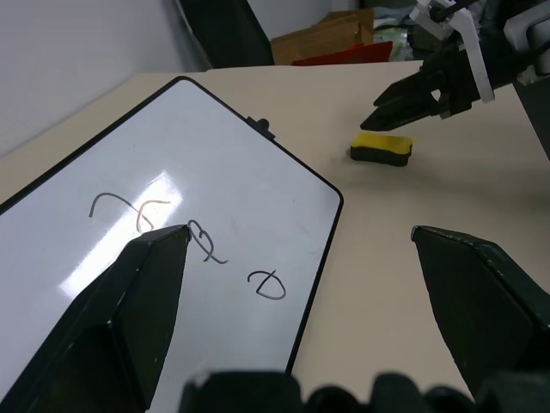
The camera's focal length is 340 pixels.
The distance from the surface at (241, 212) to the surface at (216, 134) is 78mm.
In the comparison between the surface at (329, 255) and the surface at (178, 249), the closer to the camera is the surface at (178, 249).
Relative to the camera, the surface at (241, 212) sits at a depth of 270mm.
